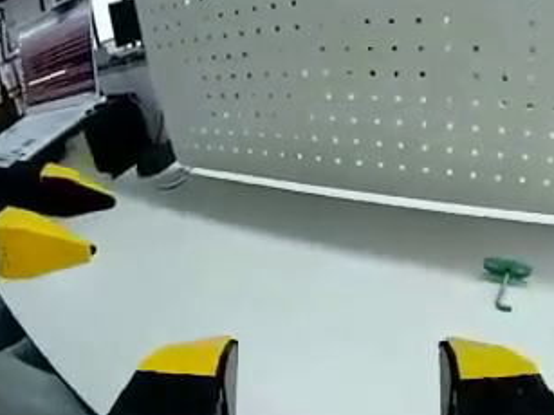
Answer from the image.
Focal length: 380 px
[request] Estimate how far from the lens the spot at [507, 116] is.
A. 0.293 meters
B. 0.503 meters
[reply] A
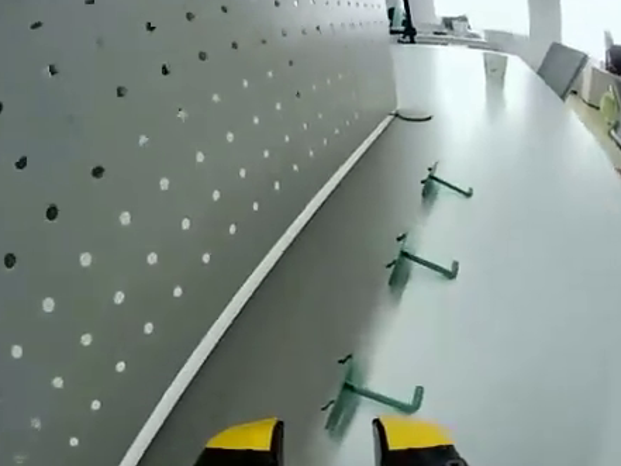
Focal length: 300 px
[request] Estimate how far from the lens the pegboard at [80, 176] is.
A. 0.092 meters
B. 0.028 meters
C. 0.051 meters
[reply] A
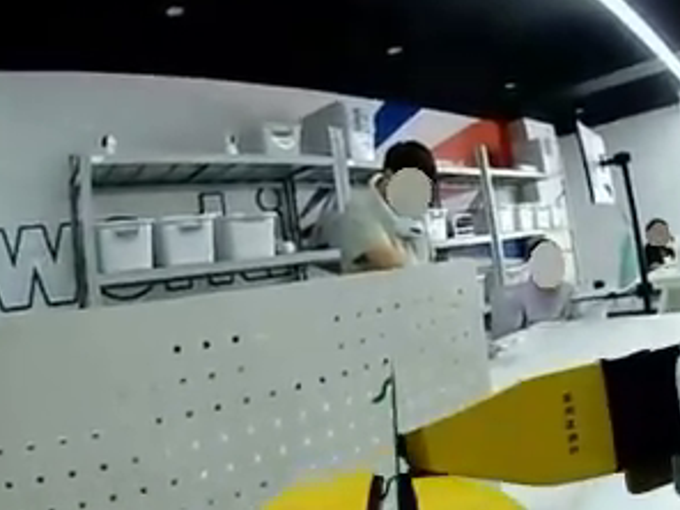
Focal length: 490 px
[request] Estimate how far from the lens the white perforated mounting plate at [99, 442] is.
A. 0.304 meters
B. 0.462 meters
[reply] A
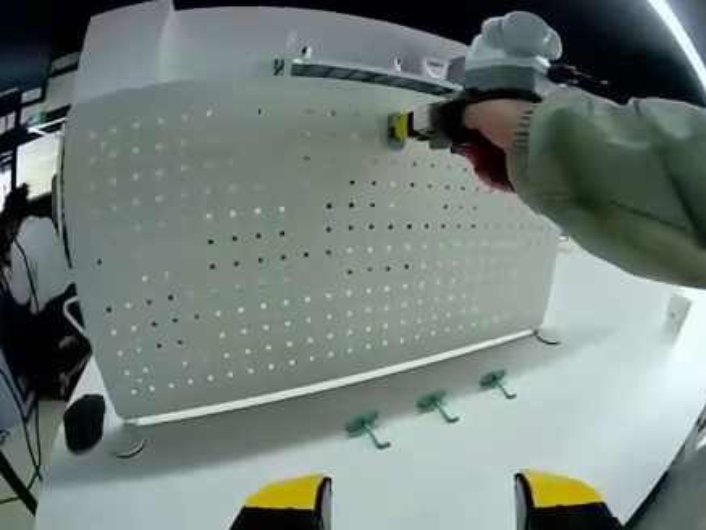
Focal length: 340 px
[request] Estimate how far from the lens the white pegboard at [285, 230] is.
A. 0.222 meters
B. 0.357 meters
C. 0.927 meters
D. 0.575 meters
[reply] B
